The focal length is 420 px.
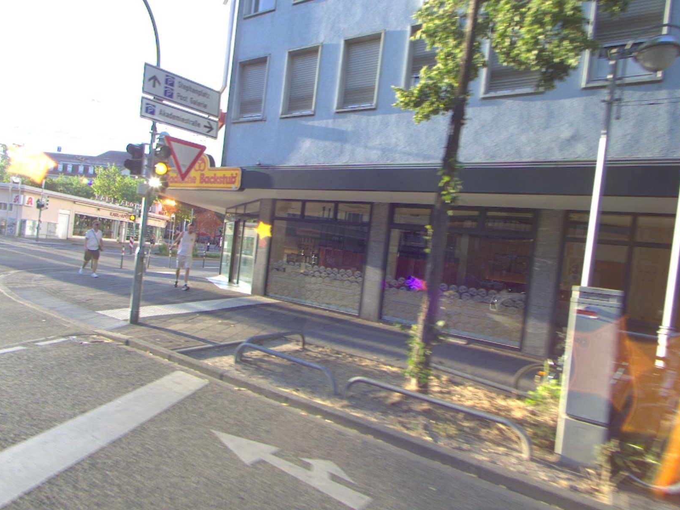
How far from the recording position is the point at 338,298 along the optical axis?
10.6 m

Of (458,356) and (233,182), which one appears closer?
(458,356)

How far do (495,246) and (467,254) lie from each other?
4.83 ft

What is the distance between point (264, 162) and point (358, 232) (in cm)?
526

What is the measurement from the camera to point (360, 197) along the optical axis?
9.48 m

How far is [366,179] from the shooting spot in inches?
326

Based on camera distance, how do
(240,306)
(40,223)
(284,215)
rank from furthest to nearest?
(40,223) > (284,215) > (240,306)

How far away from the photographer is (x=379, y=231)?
9.95 m

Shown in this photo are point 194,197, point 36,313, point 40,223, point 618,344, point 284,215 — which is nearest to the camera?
point 618,344

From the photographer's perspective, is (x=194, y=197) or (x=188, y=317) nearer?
(x=188, y=317)

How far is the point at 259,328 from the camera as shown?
306 inches

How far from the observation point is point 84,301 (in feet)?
28.2

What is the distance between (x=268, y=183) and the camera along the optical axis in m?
9.52

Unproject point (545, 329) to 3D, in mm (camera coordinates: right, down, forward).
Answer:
(3864, 1348, 8087)

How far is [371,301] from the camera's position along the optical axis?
32.6 ft

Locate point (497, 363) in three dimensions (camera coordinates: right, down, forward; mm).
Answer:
(2685, 1792, 7263)

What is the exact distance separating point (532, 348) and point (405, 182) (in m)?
3.90

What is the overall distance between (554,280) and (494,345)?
5.41 feet

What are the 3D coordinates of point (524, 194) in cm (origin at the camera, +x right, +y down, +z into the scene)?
(296, -94, 694)

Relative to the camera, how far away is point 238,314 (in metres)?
9.04

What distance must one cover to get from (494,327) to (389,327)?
85.5 inches

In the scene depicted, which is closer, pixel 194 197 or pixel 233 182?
pixel 233 182

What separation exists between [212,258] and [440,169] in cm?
3575
